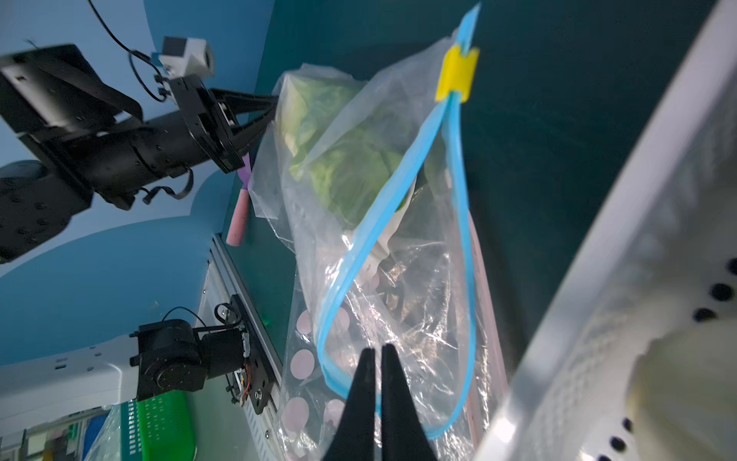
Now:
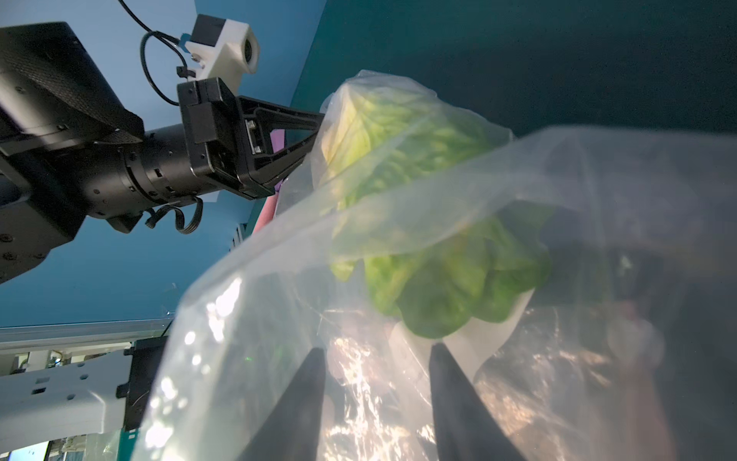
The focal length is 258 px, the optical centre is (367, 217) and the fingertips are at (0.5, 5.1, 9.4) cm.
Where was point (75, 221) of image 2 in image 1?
[88, 196]
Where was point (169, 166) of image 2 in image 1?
[166, 142]
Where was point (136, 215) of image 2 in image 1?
[133, 195]
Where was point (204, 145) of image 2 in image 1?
[197, 116]
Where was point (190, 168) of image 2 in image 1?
[188, 134]
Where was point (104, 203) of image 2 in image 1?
[115, 178]
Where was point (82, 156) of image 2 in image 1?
[93, 143]
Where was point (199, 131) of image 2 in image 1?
[191, 108]
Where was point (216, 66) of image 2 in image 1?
[187, 69]
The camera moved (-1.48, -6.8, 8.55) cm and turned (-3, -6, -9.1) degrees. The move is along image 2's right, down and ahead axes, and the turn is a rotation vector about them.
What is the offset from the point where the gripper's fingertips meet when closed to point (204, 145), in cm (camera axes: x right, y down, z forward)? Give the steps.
In image 1: (197, 116)
Lens distortion: small, but non-square pixels can throw off triangulation
Estimated depth: about 17.7 cm
Right of the camera: about -11.2 cm
Down from the camera: about -4.6 cm
From the fingertips = (right, down, depth) - fingertips = (-11.2, -4.6, 17.7) - (0.5, 5.1, 9.4) = (-11.7, -9.7, 8.3) cm
Between the fingers? no
